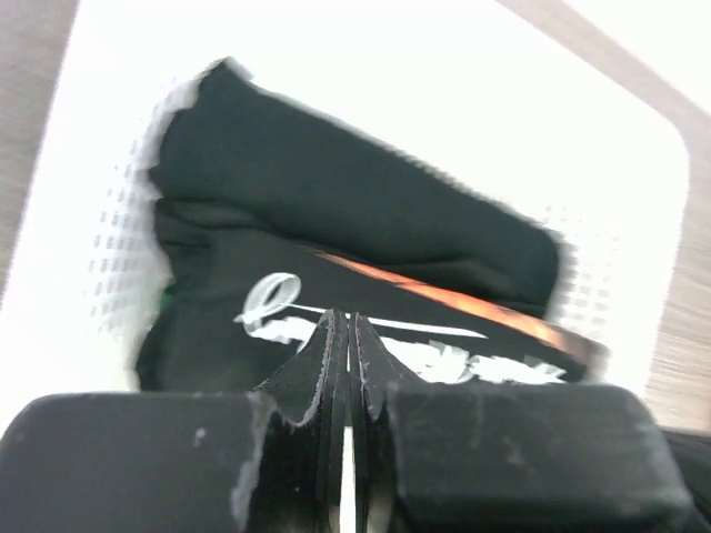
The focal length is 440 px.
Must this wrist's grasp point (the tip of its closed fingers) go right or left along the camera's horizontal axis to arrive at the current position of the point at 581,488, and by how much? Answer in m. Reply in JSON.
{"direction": "right", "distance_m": 0.019}

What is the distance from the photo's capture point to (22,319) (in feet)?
0.485

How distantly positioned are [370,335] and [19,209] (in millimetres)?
222

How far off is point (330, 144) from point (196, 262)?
3.85 inches

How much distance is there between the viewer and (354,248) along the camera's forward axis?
0.247 meters

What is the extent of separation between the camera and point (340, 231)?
24.0 cm

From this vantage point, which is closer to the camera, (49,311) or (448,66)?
(49,311)

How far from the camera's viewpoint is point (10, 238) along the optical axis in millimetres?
230

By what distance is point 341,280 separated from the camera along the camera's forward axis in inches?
8.30

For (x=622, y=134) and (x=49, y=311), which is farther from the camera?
(x=622, y=134)

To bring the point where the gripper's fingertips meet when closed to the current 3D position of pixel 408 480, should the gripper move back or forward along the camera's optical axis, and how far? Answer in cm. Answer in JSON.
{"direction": "back", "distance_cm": 11.7}

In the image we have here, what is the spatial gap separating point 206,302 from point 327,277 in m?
0.056

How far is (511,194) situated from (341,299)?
0.741 feet

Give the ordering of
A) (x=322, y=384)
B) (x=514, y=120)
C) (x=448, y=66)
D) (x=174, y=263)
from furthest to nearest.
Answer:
1. (x=514, y=120)
2. (x=448, y=66)
3. (x=174, y=263)
4. (x=322, y=384)

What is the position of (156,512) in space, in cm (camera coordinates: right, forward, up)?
(-1.3, 2.9, -1.6)

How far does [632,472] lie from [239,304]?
179mm

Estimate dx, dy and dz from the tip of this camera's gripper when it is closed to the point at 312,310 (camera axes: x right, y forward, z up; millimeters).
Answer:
(-17, 53, -1)

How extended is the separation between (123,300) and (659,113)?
1.775 feet

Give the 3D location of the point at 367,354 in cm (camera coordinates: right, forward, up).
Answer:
(0.2, 10.2, -2.0)

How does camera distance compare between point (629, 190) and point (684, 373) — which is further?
point (684, 373)

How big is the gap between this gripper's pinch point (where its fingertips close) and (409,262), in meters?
0.120

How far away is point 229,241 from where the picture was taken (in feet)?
0.665

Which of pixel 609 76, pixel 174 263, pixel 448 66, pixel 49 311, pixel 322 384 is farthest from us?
pixel 609 76

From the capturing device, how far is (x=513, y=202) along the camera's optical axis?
370mm

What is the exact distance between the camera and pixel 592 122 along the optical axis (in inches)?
11.07

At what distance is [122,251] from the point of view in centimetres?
21.3

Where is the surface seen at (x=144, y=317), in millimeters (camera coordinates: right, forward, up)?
(-126, 258, -29)
